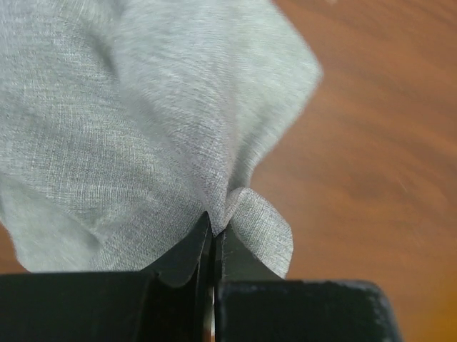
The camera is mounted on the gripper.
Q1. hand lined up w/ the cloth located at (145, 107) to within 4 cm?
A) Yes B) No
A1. B

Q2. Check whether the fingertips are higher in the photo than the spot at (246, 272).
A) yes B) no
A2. A

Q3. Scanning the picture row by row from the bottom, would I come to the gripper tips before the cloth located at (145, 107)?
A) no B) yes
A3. B

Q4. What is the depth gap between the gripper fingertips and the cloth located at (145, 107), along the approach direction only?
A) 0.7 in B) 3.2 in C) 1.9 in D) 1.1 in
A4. C

